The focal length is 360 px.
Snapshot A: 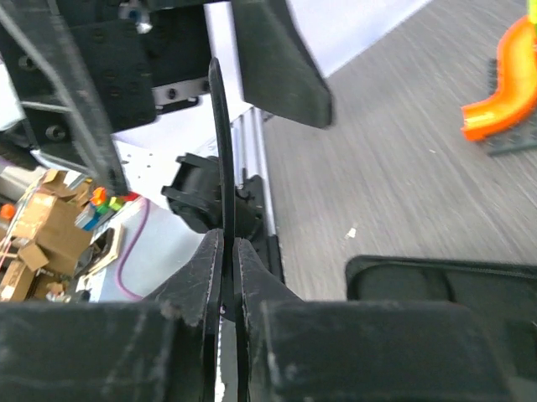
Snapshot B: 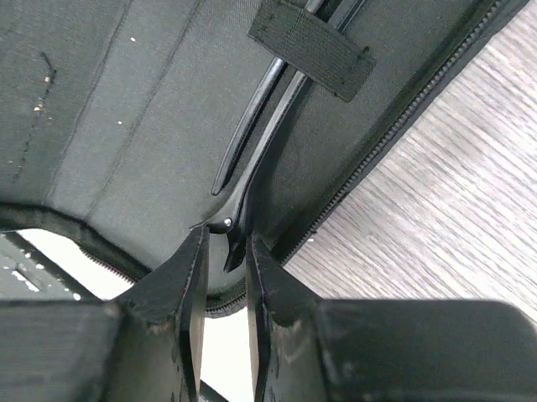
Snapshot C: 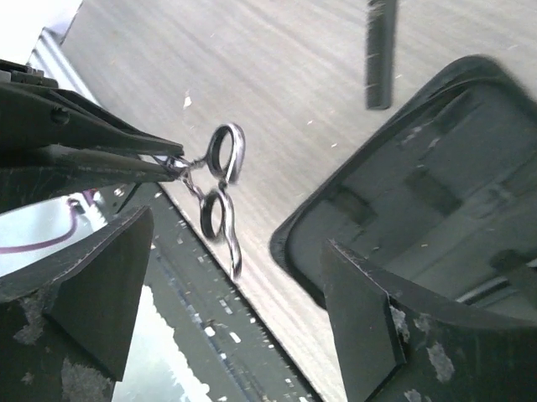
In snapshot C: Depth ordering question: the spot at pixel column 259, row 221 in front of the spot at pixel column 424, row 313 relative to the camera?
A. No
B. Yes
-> A
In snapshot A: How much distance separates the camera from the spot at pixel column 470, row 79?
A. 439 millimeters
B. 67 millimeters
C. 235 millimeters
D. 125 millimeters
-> A
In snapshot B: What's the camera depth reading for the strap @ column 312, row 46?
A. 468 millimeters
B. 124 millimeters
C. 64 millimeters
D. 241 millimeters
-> B
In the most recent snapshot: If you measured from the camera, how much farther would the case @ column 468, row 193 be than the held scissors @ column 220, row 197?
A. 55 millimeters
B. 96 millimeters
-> B
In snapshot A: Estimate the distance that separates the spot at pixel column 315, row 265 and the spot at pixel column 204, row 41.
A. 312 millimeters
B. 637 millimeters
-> A
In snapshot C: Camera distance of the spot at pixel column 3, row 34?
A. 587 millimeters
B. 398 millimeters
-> A
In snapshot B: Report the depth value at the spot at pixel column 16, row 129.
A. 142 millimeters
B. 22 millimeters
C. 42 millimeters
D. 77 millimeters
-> A
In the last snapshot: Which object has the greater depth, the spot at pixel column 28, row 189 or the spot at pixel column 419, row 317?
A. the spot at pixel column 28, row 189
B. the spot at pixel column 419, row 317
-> A
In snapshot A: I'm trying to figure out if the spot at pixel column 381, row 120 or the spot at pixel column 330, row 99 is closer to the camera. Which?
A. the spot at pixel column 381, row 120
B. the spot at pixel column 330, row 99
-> B
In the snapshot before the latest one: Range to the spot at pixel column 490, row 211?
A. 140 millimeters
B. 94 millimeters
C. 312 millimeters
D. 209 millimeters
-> A
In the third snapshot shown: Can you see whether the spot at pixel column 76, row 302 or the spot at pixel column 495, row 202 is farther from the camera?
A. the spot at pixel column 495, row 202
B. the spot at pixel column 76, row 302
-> A
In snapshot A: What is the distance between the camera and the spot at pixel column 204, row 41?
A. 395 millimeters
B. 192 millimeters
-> B
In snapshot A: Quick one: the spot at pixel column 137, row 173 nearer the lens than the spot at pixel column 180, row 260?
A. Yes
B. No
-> A
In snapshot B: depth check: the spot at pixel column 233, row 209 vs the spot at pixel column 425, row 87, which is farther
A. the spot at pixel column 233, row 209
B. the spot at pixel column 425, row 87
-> A
